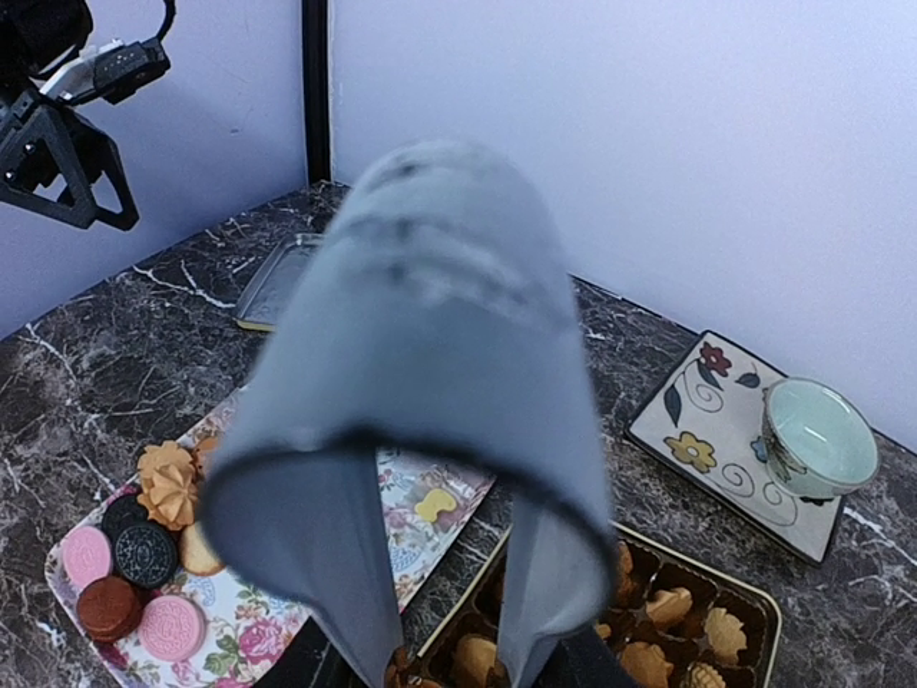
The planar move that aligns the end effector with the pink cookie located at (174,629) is 16.5cm left and 16.9cm down.
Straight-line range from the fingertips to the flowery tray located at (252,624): 22.9cm.
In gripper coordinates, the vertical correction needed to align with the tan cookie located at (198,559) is 15.7cm down.
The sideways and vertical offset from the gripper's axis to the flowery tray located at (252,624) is 11.8cm left and 17.4cm down.
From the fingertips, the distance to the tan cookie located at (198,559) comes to 25.7cm.
